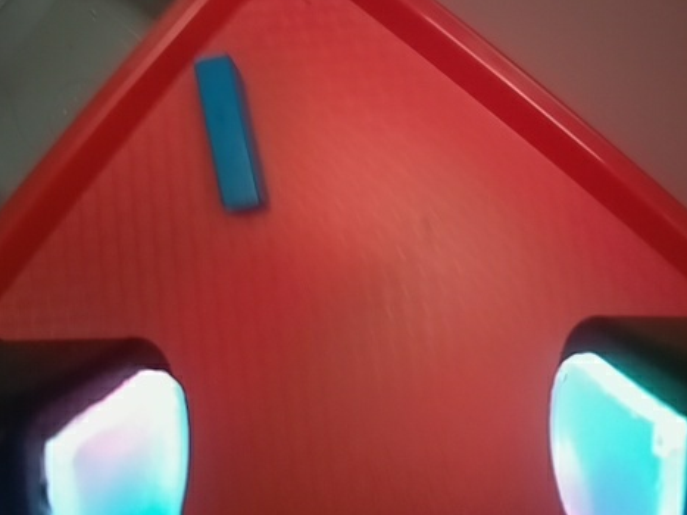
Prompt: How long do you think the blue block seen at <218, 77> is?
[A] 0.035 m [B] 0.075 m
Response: [B] 0.075 m

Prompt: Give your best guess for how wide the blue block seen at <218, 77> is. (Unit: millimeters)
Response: 20 mm

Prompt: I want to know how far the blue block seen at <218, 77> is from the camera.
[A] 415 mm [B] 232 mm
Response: [B] 232 mm

